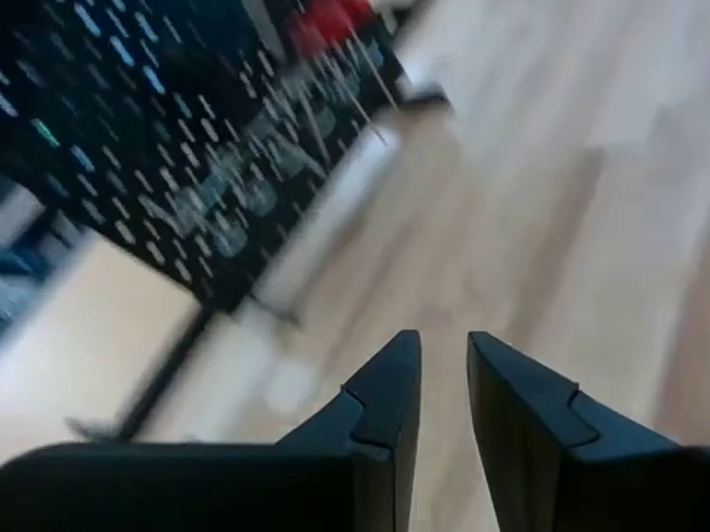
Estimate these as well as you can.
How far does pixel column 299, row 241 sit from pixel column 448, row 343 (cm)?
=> 22.9 cm.
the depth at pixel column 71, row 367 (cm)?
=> 68.2 cm.
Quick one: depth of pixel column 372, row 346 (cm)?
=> 33.3 cm.
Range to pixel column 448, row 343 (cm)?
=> 29.2 cm.
